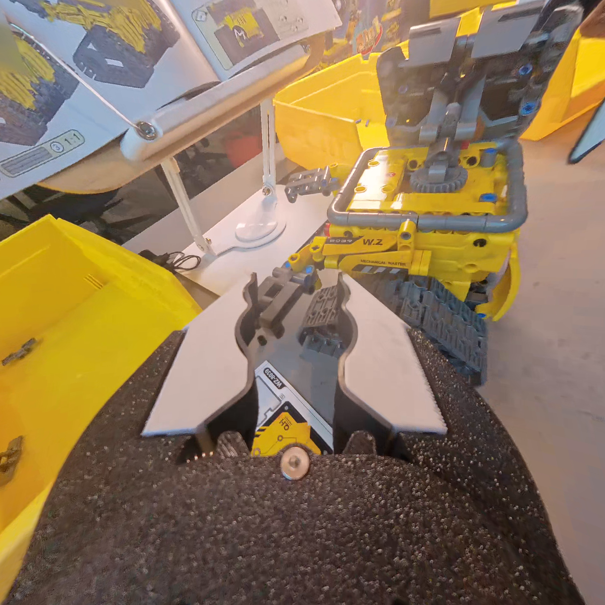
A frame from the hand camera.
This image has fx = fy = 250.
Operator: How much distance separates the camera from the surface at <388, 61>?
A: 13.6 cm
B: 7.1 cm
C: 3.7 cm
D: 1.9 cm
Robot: A
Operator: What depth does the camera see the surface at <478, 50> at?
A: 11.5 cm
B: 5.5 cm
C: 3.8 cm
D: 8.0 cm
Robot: A
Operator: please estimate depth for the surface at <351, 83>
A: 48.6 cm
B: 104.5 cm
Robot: A
